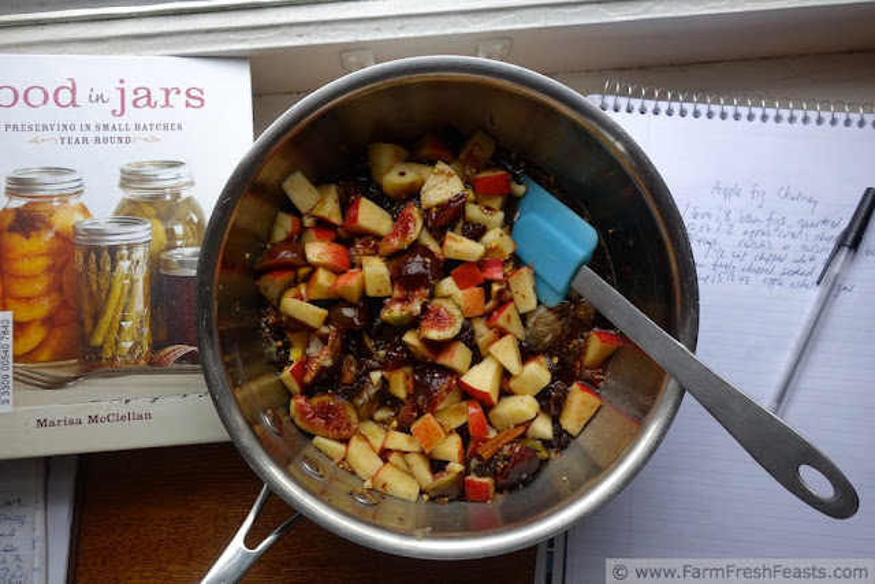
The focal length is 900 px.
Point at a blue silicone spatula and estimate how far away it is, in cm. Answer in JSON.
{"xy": [723, 402], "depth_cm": 44.4}
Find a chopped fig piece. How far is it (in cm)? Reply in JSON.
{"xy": [324, 416], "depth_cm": 50.9}
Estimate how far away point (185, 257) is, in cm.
52.6
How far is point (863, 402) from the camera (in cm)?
54.2
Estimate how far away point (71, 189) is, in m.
0.525
